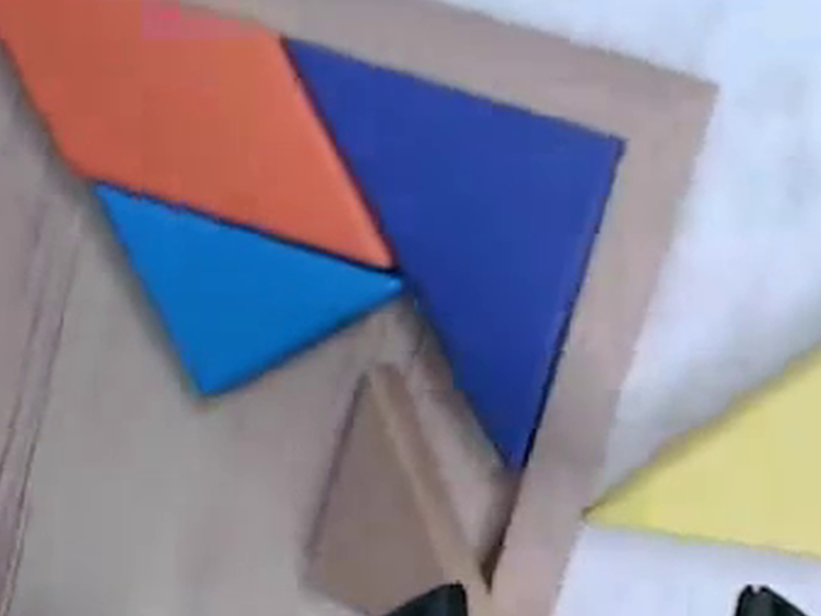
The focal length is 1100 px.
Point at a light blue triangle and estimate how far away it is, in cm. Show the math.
Location: (242, 288)
Opposite edges: (199, 392), (249, 232)
Span in pixels = sqrt((249 - 199)^2 + (392 - 232)^2) = 168 px
Actual span: about 2.5 cm
Distance = focal length * actual span / span in pixels = 1100 * 2.5 / 168 = 16.4 cm
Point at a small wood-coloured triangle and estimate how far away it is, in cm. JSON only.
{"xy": [391, 512], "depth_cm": 16.7}
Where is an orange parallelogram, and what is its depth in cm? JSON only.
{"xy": [166, 98], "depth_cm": 15.2}
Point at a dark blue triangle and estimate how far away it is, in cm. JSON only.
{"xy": [481, 222], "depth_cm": 15.0}
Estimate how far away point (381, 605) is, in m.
0.172
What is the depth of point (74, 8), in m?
0.151
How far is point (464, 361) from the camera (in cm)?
15.6
